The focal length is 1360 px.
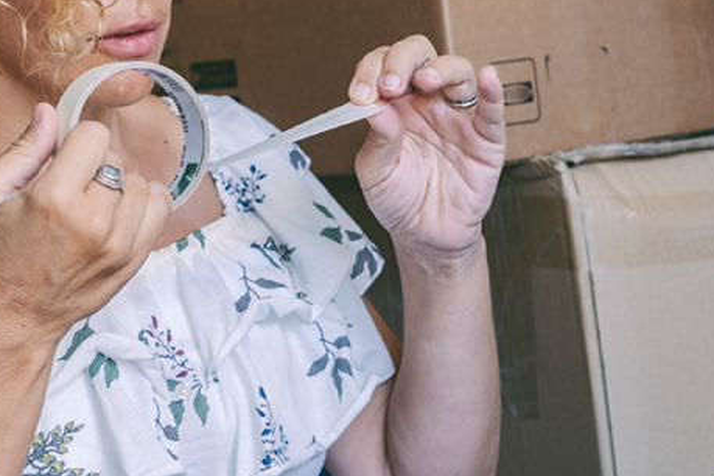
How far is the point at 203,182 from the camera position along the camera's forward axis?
1.03m

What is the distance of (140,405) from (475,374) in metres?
0.24

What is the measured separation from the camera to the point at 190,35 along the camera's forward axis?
47.5 inches

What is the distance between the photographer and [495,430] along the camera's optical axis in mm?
990

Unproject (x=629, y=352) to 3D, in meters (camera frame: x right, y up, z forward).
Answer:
(0.20, -0.09, 1.03)

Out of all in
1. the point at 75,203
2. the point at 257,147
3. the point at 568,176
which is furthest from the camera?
the point at 568,176

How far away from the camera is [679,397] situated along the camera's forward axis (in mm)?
1040

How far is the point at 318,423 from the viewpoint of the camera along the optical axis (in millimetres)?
940

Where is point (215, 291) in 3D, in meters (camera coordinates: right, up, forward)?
(-0.10, -0.04, 0.93)

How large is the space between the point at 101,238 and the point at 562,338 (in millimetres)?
479

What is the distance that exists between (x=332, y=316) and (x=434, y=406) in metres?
0.10

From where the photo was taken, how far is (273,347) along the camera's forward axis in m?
0.94

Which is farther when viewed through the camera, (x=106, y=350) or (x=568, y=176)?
(x=568, y=176)

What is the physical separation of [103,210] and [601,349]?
48cm

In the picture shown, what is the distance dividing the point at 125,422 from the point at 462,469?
26 cm

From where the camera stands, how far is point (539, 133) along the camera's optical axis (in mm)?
1038

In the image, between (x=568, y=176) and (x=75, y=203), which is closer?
(x=75, y=203)

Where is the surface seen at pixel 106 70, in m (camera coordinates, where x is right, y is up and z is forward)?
(-0.13, 0.09, 0.70)

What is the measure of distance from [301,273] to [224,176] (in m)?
0.09

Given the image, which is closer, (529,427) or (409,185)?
(409,185)

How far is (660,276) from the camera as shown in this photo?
103 cm

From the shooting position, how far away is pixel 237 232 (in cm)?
98

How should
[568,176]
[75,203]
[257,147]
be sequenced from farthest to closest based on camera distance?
1. [568,176]
2. [257,147]
3. [75,203]
